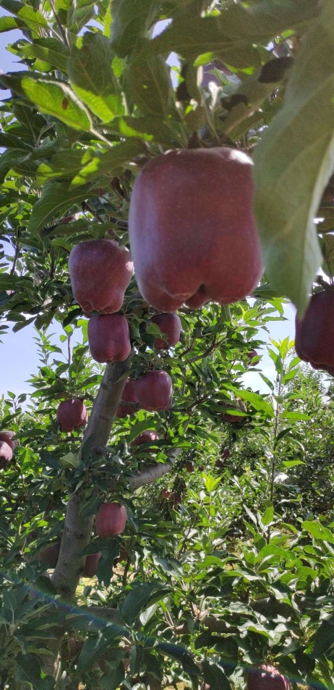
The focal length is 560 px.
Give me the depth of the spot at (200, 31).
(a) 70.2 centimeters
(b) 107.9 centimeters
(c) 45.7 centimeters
(c)
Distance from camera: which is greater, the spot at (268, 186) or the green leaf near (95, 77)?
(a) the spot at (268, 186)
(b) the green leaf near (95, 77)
(b)
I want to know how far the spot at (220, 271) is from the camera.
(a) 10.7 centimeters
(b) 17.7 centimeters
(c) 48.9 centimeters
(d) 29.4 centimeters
(c)
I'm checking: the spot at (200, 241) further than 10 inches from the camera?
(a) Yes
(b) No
(a)
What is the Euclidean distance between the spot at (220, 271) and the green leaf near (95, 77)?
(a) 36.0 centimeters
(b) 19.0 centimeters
(b)
